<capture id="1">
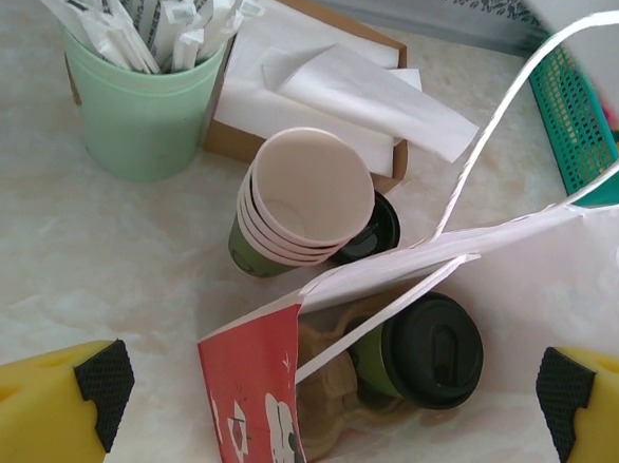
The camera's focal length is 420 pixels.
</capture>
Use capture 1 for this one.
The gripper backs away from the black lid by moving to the left.
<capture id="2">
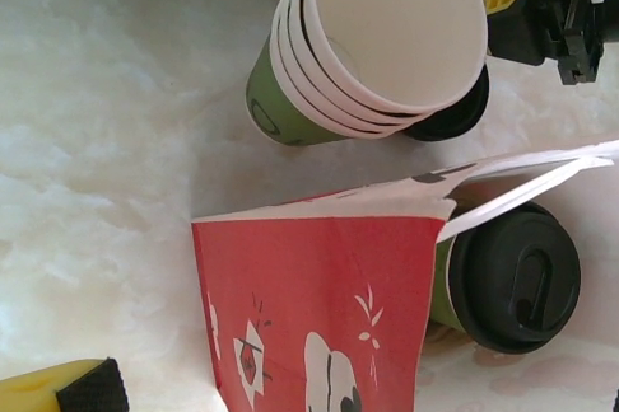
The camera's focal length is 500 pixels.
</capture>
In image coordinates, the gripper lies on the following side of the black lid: left.
